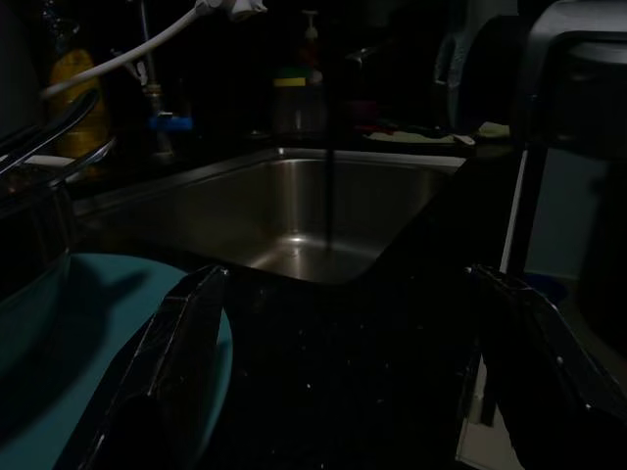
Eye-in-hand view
[INFO] farther item, pixel (291, 77) vs pixel (132, 391): pixel (291, 77)
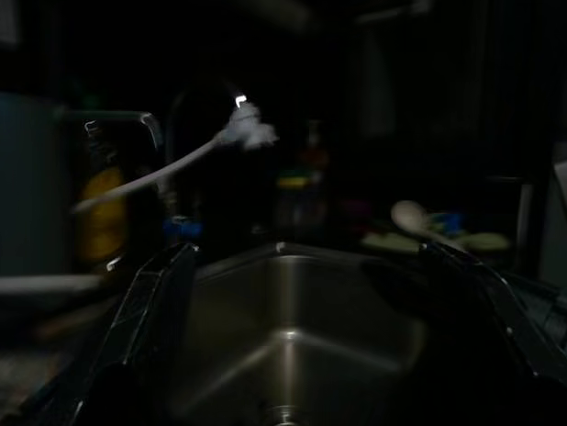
[INFO] farther item, pixel (361, 21) vs pixel (272, 257): pixel (361, 21)
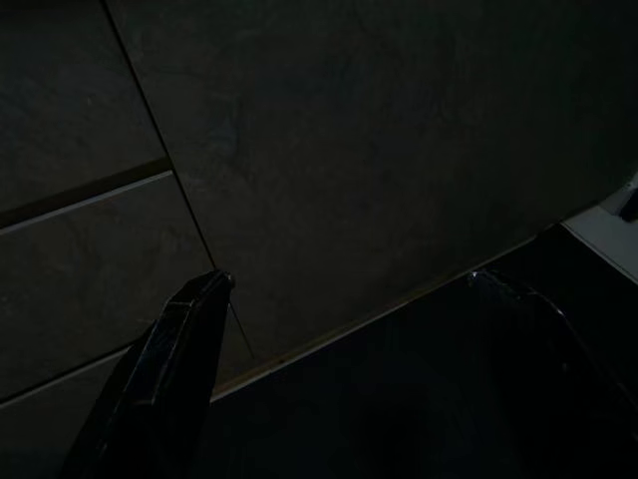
[INFO] farther item, pixel (73, 396) vs pixel (297, 363): pixel (297, 363)
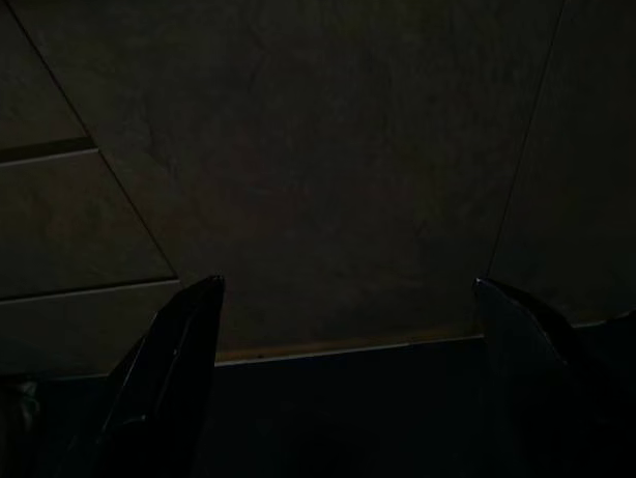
[INFO] farther item, pixel (35, 33) vs pixel (506, 290): pixel (35, 33)
